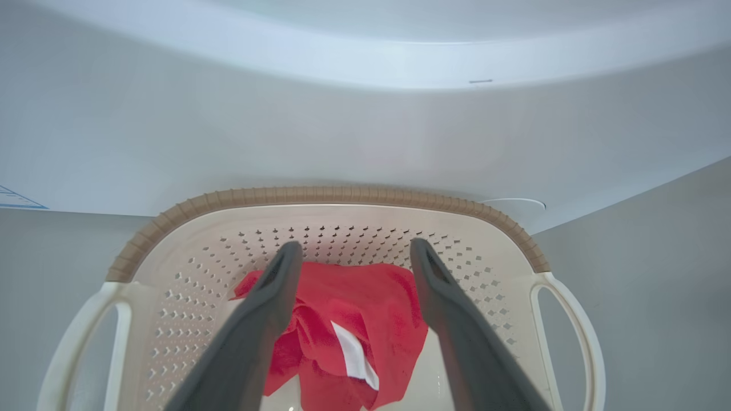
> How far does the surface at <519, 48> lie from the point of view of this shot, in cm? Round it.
approx. 13 centimeters
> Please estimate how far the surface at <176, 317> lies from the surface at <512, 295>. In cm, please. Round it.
approx. 28 centimeters
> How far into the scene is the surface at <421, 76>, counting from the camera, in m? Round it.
approx. 0.14 meters
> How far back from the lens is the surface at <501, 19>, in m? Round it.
approx. 0.12 meters
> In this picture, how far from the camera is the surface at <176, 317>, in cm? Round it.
approx. 19 centimeters
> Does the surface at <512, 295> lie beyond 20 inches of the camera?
no
